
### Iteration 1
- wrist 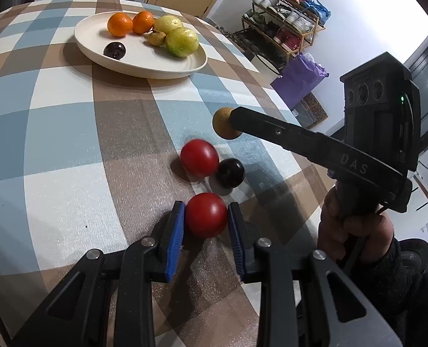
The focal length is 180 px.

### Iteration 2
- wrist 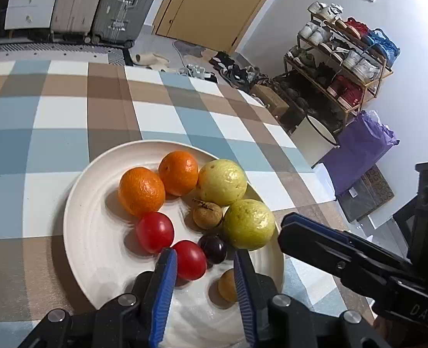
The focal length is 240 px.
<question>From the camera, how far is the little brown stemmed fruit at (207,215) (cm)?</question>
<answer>About 26.2 cm</answer>
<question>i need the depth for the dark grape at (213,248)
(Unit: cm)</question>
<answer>About 23.8 cm</answer>
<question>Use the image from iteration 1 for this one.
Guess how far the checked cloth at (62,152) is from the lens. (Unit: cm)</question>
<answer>About 12.6 cm</answer>
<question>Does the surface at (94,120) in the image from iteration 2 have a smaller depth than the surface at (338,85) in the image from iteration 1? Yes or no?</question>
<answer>Yes</answer>
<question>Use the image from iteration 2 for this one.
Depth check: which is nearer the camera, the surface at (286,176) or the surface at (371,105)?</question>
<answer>The surface at (286,176)</answer>
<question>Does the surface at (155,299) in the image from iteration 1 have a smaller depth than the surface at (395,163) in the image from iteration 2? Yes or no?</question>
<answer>Yes</answer>
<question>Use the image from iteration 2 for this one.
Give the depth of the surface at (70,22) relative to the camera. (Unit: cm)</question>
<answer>About 131.6 cm</answer>
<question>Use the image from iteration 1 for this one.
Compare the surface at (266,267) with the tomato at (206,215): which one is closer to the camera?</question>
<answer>The surface at (266,267)</answer>
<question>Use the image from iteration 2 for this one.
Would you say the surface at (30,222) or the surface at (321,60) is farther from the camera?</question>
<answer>The surface at (321,60)</answer>
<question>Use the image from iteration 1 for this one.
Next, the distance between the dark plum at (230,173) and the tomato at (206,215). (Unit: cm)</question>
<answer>About 8.3 cm</answer>
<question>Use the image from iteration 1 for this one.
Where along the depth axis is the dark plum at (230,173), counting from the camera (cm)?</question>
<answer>About 20.0 cm</answer>
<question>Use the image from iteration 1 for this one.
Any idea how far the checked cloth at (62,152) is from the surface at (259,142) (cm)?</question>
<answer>About 28.2 cm</answer>
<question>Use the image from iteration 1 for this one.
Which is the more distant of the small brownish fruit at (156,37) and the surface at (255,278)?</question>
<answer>The small brownish fruit at (156,37)</answer>
